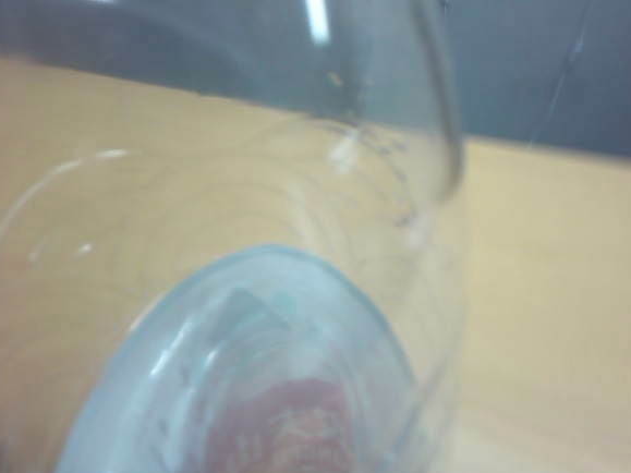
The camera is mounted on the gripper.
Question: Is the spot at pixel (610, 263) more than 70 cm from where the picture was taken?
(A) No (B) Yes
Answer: (A)

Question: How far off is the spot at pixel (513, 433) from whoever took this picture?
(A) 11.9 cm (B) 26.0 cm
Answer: (B)

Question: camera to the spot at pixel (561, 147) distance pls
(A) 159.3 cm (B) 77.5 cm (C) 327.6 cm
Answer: (A)

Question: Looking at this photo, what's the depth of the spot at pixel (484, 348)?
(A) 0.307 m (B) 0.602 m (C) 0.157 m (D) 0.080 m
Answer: (A)

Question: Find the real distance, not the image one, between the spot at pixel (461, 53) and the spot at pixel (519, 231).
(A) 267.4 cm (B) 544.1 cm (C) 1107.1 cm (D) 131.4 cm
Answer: (D)

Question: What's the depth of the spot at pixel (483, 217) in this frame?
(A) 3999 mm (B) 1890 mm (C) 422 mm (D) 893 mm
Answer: (C)

